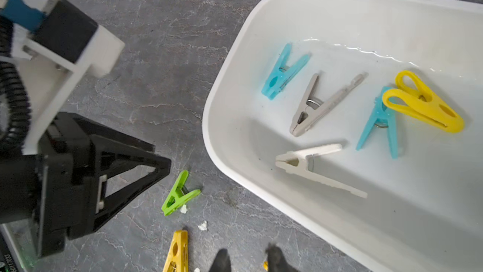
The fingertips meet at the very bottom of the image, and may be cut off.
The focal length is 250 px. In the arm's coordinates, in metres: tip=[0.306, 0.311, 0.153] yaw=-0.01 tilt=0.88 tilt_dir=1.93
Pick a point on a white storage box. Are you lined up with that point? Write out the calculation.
White storage box: at (344, 22)
Going straight down, the gripper lands at: (308, 239)
Offset right in the picture: about 0.050 m
Offset up in the picture: about 0.167 m
Picture right, in the arm's axes = (cos(yaw), sin(yaw)) = (cos(-0.01), sin(-0.01)) = (1.000, -0.010)
Picture up, in the arm's axes = (-sin(yaw), cos(yaw)) = (0.010, 1.000)
Move = offset right * picture right + offset up * picture up = 0.050 * (1.000, -0.010) + 0.167 * (0.010, 1.000) = (0.052, 0.167) m
Target = tip + move = (0.306, 0.311) + (0.052, 0.167) = (0.358, 0.478) m
Length of the move = sqrt(0.052^2 + 0.167^2) = 0.175 m
Lined up (within 0.02 m)? 0.175 >= 0.02, so no
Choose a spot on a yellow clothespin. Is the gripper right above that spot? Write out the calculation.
Yellow clothespin: at (421, 103)
Going straight down, the gripper lands at: (308, 239)
Offset right in the picture: about 0.094 m
Offset up in the picture: about 0.092 m
Picture right, in the arm's axes = (cos(yaw), sin(yaw)) = (cos(-0.01), sin(-0.01)) = (1.000, -0.010)
Picture up, in the arm's axes = (-sin(yaw), cos(yaw)) = (0.010, 1.000)
Move = offset right * picture right + offset up * picture up = 0.094 * (1.000, -0.010) + 0.092 * (0.010, 1.000) = (0.095, 0.091) m
Target = tip + move = (0.306, 0.311) + (0.095, 0.091) = (0.401, 0.402) m
Length of the move = sqrt(0.095^2 + 0.091^2) = 0.132 m
Lined up (within 0.02 m)? 0.132 >= 0.02, so no
